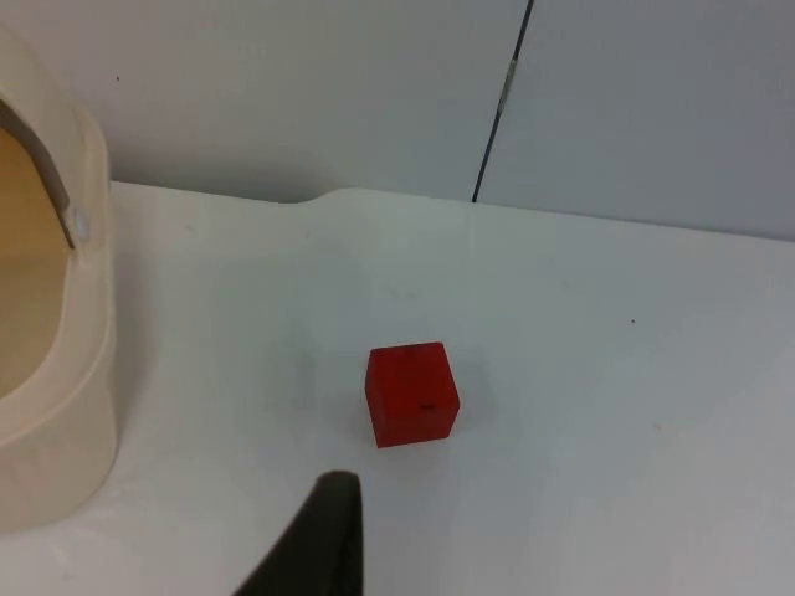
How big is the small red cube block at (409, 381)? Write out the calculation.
Actual span ≈ 6.5 cm
Opposite edges: (404, 347), (419, 441)
Span in the image = √((419 − 404)² + (441 − 347)²) = 95 px
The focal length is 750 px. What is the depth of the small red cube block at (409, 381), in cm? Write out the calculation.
Distance from the camera = focal length × actual span ÷ span in the image = 750 × 6.5 ÷ 95 = 51.3 cm
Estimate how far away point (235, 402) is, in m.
0.516
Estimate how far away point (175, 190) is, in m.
0.632
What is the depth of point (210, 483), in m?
0.479
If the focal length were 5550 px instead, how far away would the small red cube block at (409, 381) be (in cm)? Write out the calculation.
Distance from the camera = focal length × actual span ÷ span in the image = 5550 × 6.5 ÷ 95 = 379.7 cm
